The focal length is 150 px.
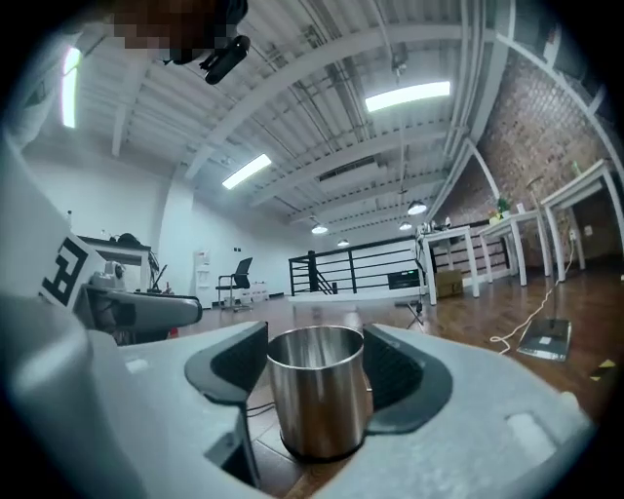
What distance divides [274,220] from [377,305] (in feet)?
14.164

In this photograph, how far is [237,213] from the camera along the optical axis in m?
3.767

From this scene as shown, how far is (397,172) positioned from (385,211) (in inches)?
93.86

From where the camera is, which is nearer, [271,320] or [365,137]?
[271,320]

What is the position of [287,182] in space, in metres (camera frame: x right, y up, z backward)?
(-0.647, 1.694, -3.402)

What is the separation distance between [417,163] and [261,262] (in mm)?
5223

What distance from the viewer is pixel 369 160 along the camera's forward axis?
9.500ft

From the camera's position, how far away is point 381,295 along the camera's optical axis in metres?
2.325

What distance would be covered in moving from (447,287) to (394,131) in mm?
2976

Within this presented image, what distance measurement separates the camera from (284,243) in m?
5.326

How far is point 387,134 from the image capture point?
2286 millimetres

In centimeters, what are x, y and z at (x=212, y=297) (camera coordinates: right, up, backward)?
(-220.5, -101.5, -275.0)

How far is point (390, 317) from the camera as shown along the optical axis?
1.245 meters

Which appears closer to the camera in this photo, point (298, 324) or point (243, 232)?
point (298, 324)

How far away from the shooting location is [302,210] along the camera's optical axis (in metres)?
5.420

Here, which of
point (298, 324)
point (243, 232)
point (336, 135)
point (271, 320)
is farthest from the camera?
point (243, 232)

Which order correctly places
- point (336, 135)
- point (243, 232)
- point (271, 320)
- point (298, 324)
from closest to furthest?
point (298, 324), point (271, 320), point (336, 135), point (243, 232)

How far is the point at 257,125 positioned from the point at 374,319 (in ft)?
10.853

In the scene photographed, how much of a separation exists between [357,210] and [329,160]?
127.73 inches

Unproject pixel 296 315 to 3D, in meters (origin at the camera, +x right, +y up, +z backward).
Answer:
(-0.216, -0.842, -1.828)

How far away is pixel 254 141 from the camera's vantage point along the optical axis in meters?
2.311

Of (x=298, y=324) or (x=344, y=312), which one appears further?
(x=344, y=312)

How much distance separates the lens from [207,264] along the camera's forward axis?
104.88 inches
